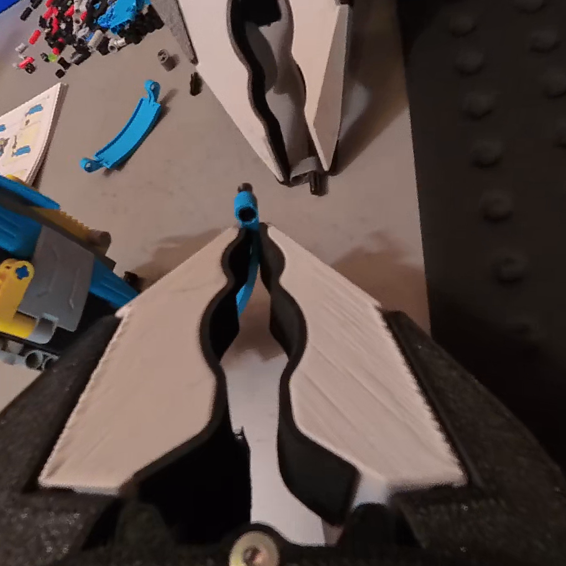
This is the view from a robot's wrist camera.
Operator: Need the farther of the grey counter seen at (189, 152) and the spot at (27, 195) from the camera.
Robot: grey counter seen at (189, 152)
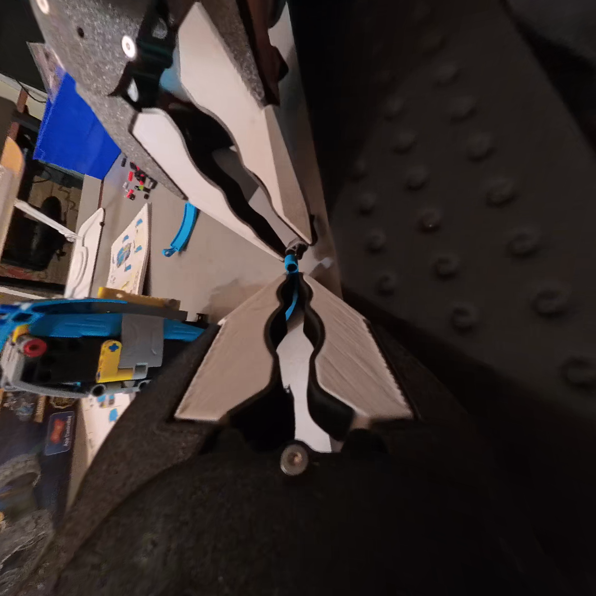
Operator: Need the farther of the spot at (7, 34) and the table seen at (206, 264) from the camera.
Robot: spot at (7, 34)
